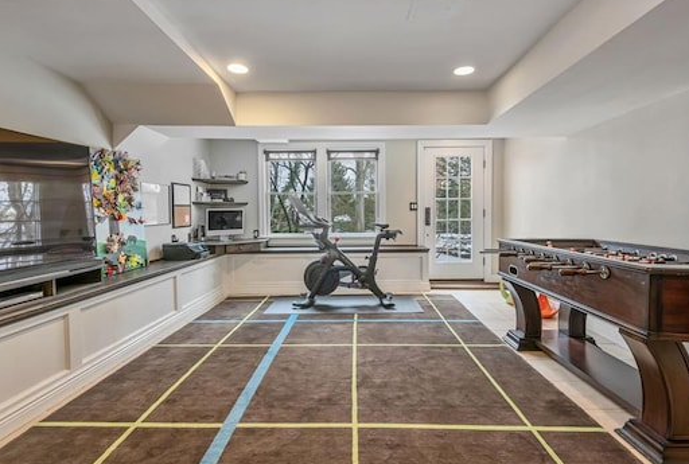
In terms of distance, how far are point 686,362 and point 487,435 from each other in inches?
38.9

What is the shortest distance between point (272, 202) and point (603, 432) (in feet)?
17.1

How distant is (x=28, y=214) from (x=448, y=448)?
2861mm

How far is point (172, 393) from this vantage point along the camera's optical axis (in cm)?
254

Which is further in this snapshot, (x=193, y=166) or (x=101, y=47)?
(x=193, y=166)

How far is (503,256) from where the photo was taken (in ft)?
11.3

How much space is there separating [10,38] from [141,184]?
1776 millimetres

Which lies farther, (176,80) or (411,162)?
(411,162)

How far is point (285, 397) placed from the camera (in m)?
2.47

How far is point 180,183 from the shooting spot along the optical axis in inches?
199

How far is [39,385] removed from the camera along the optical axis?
7.57 feet

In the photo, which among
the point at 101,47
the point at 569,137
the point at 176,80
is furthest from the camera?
the point at 569,137

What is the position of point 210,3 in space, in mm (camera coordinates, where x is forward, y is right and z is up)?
(2393, -826, 1409)

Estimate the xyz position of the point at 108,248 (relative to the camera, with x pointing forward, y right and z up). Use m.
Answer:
(3.49, -2.15, -0.15)

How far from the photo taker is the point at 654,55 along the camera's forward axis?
228 centimetres

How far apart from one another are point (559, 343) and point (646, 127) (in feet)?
6.44

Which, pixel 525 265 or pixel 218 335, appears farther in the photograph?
pixel 218 335

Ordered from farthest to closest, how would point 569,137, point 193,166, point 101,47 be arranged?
1. point 193,166
2. point 569,137
3. point 101,47

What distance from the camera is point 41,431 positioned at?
2.11m

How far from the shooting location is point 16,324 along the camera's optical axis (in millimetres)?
2146

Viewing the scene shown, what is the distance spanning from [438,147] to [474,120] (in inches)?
84.5

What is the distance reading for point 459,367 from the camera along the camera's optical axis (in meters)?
2.92

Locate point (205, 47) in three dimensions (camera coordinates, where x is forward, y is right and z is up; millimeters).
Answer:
(3031, -1090, 1441)
